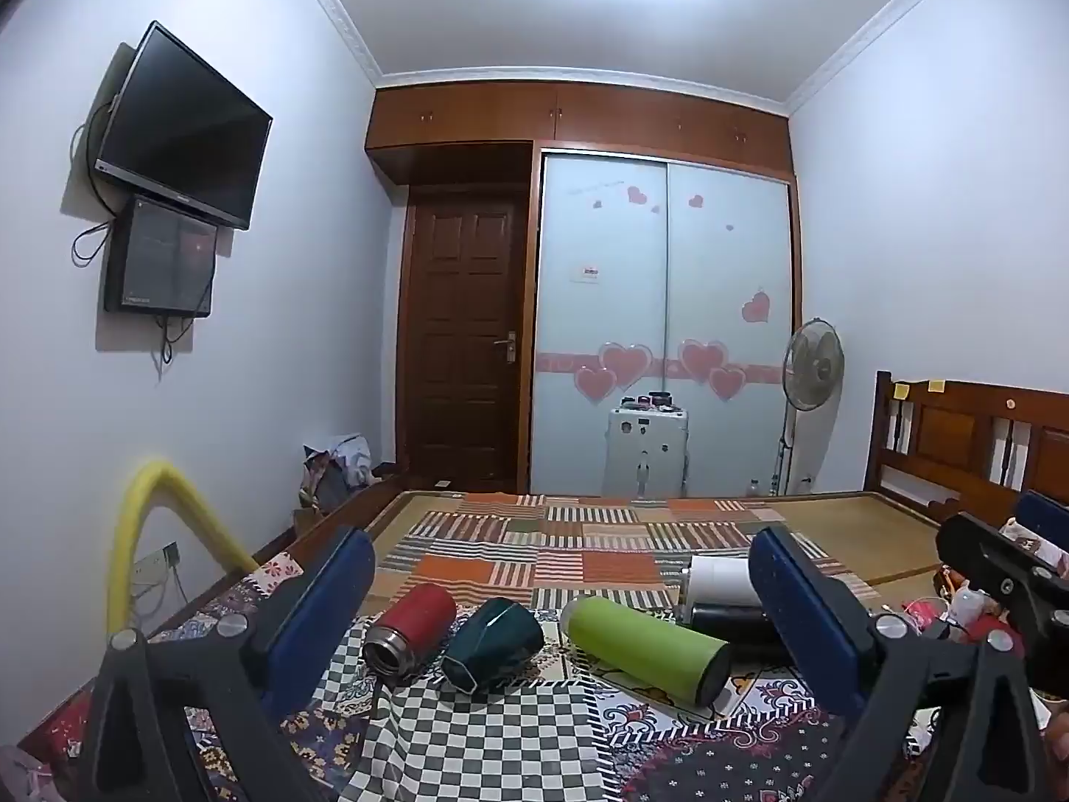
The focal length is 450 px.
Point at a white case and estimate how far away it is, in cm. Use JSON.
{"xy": [645, 452], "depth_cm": 199.2}
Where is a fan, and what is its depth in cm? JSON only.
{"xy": [812, 367], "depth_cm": 182.4}
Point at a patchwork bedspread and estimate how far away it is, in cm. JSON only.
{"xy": [488, 750], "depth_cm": 27.1}
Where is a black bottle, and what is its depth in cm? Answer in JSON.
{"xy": [723, 622], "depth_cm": 38.4}
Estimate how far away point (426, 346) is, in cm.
291.2
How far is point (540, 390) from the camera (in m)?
2.365
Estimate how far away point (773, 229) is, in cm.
228.2
